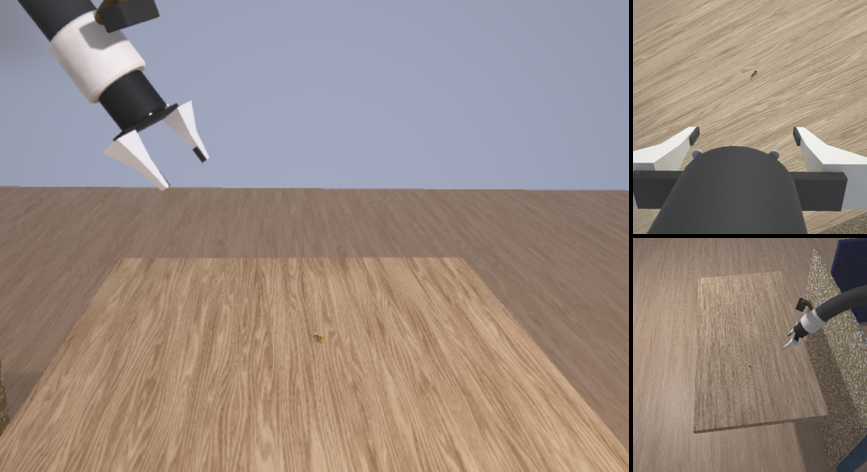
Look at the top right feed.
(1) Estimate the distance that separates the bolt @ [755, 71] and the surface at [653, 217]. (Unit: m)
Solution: Approximately 0.337 m.
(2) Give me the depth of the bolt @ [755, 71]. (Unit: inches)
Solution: Approximately 15.2 in.
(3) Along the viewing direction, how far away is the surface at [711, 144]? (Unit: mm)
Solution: Approximately 372 mm.
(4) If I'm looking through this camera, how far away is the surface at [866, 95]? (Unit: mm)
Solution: Approximately 333 mm.
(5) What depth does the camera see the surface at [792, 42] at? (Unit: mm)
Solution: Approximately 388 mm.
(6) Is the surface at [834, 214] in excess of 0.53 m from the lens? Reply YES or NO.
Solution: NO.
